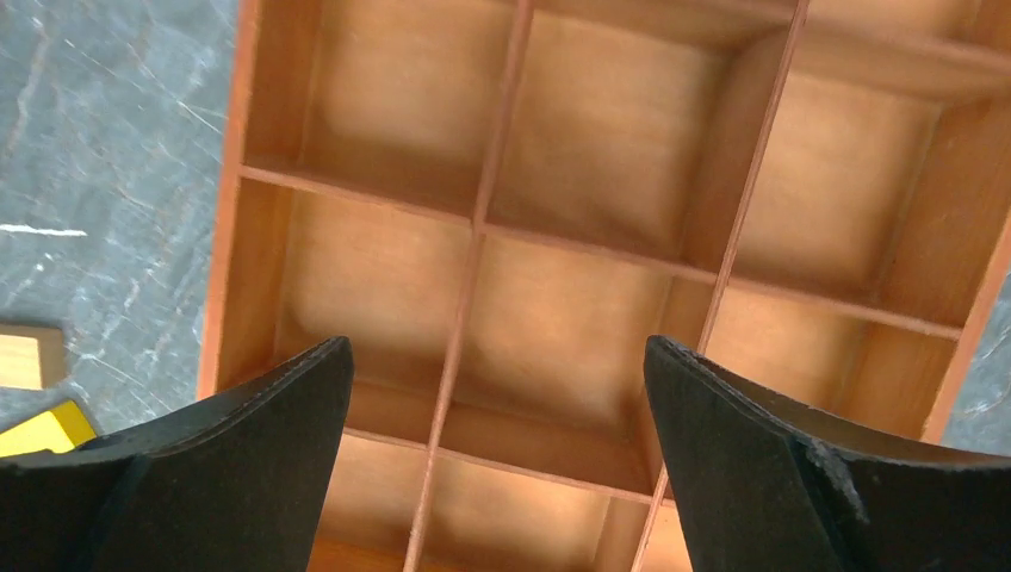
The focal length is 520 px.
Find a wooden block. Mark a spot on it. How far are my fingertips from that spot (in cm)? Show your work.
Where the fingertips would meet: at (497, 345), depth ≈ 15.0 cm
Wooden block: at (32, 366), depth ≈ 22.6 cm
Ahead = object depth − fingertip depth = 22.6 − 15.0 = 7.6 cm
Right of the fingertips ≈ -20.6 cm
Down from the fingertips ≈ 1.8 cm
Total distance = √(ahead² + right² + down²) = √(7.6² + (-20.6)² + 1.8²) = 22.0 cm
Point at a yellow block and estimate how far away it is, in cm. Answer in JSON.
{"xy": [57, 429], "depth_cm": 23.1}
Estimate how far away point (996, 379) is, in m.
0.219
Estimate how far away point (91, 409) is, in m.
0.242
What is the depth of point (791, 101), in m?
0.203
